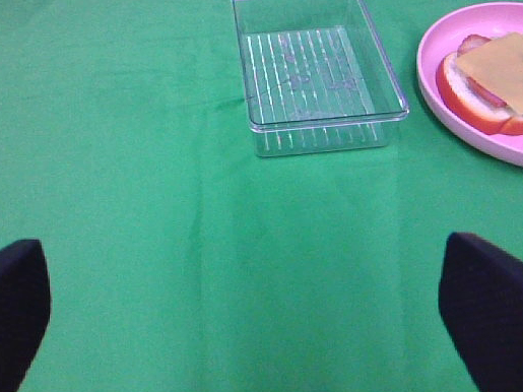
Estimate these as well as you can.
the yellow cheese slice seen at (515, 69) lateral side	right
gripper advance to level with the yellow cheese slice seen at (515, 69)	35.5 centimetres
